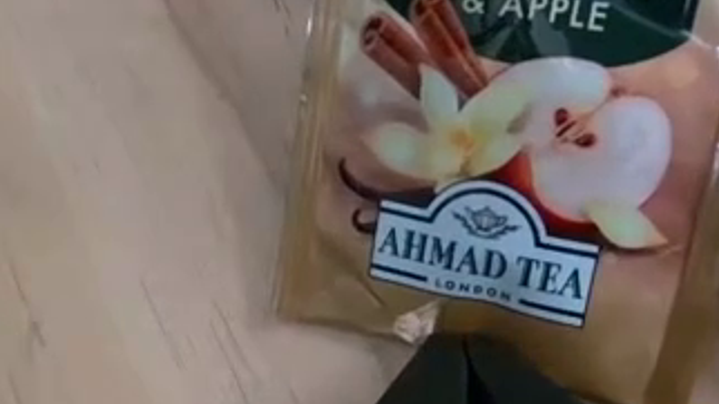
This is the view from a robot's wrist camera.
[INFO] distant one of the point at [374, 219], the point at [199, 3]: The point at [199, 3]
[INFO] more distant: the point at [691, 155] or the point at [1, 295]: The point at [1, 295]
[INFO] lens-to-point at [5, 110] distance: 14 centimeters
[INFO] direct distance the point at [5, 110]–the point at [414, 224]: 9 centimeters
